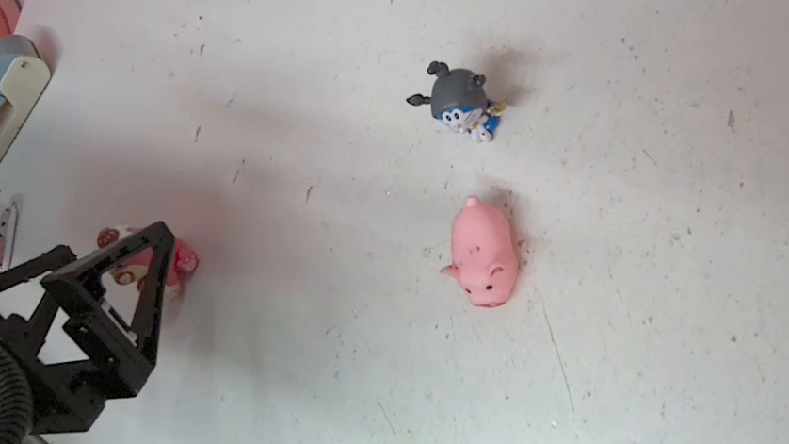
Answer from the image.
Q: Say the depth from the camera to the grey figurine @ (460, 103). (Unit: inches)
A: 12.7 in
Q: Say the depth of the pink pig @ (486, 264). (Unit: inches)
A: 12.1 in
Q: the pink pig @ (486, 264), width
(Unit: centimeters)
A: 3.4 cm
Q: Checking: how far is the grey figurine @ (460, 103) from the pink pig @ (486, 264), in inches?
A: 3.0 in
